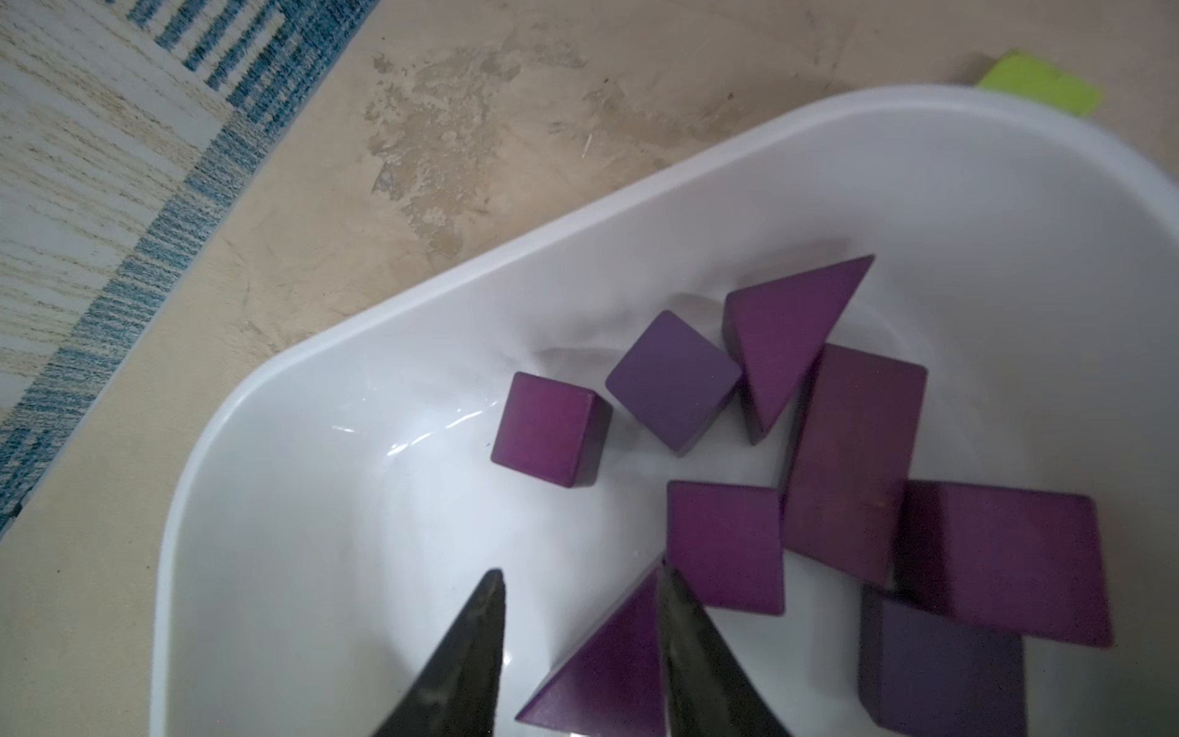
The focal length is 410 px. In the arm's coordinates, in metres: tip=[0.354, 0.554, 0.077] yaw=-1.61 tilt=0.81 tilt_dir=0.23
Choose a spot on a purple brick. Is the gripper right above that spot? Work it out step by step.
Purple brick: pixel (996, 551)
Going straight down, the gripper lands at: (625, 570)
Error right in the image ≈ 0.095 m
Error up in the image ≈ 0.011 m
Image right, in the arm's axes = (cos(yaw), sin(yaw)) = (cos(-1.61), sin(-1.61)) = (-0.039, -0.999)
Image up, in the arm's axes = (-sin(yaw), cos(yaw)) = (0.999, -0.039)
Move = error right × image right + error up × image up = 0.095 × (-0.039, -0.999) + 0.011 × (0.999, -0.039) = (0.007, -0.095) m
New position = tip + move = (0.354, 0.554) + (0.007, -0.095) = (0.361, 0.459) m
Distance to move = √(0.007² + (-0.095)²) = 0.095 m
Lined up (within 0.02 m)? 0.095 ≥ 0.02, so no
